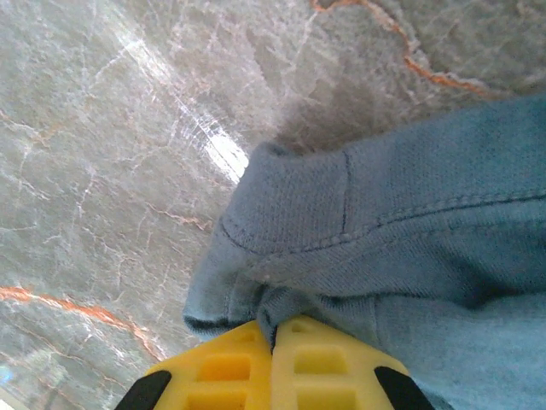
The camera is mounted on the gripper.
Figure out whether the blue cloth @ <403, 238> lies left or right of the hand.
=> right
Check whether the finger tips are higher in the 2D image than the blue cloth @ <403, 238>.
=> no
